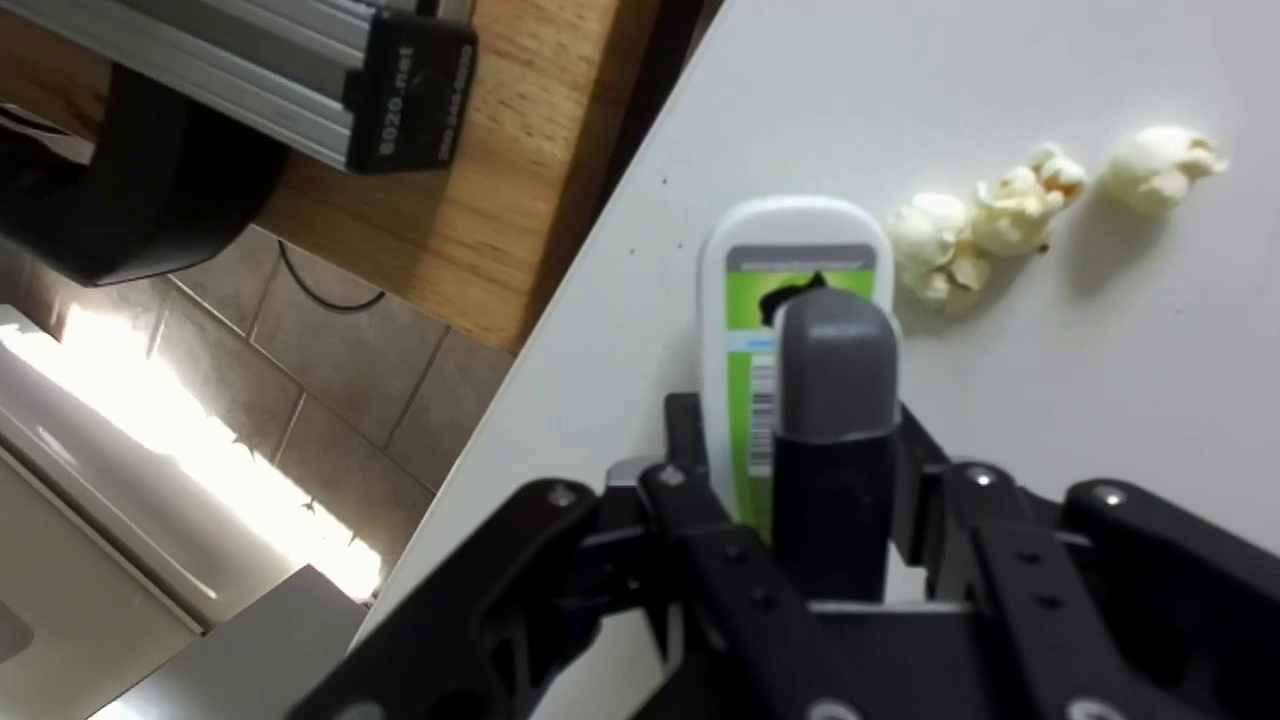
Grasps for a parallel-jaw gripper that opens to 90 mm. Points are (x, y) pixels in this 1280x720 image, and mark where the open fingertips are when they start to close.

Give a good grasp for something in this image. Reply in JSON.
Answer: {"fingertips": [[1126, 259], [1185, 70]]}

